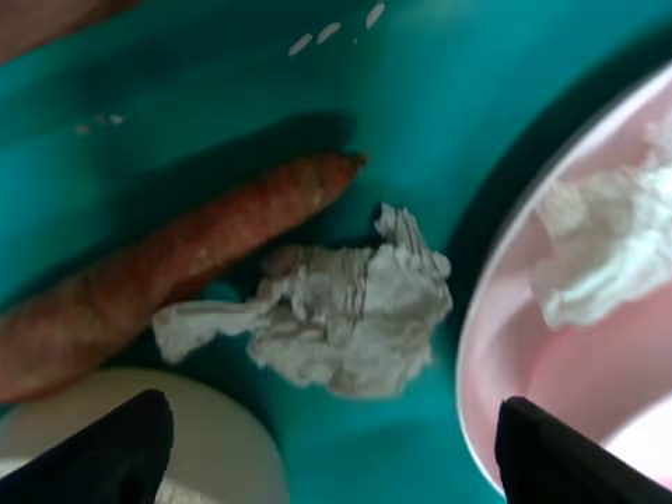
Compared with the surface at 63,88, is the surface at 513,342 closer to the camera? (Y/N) N
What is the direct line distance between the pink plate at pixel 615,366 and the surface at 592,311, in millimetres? 14 millimetres
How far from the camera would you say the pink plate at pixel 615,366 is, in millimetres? 107 millimetres
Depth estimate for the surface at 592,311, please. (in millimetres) 107 millimetres
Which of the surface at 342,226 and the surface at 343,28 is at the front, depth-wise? The surface at 343,28
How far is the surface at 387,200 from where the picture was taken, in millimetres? 123 millimetres
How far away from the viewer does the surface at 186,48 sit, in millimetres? 104 millimetres
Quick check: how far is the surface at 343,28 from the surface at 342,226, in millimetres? 50 millimetres
